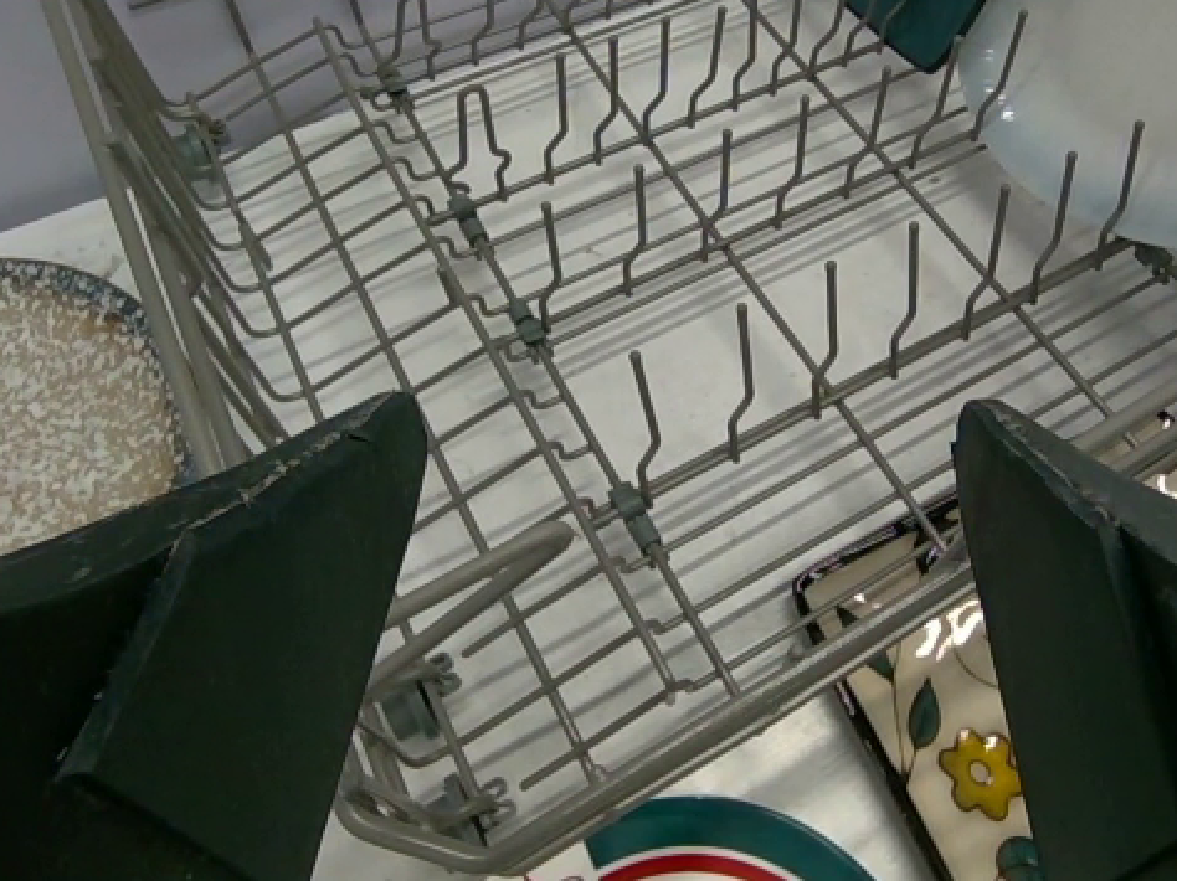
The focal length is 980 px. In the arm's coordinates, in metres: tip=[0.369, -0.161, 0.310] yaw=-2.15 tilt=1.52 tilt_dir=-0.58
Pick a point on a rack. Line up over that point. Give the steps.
Rack: at (691, 264)
Spot straight below the gripper: (669, 791)
Error right in the image ≈ 0.001 m
Error up in the image ≈ 0.261 m
Image right, in the arm's axes = (cos(yaw), sin(yaw)) = (cos(-2.15), sin(-2.15)) = (-0.547, -0.837)
Image up, in the arm's axes = (-sin(yaw), cos(yaw)) = (0.837, -0.547)
Move = error right × image right + error up × image up = 0.001 × (-0.547, -0.837) + 0.261 × (0.837, -0.547) = (0.218, -0.144) m
Goal = tip + move = (0.369, -0.161) + (0.218, -0.144) = (0.587, -0.305) m
Distance to move = √(0.218² + (-0.144)²) = 0.261 m
Lined up already (within 0.02 m)? 0.261 ≥ 0.02, so no
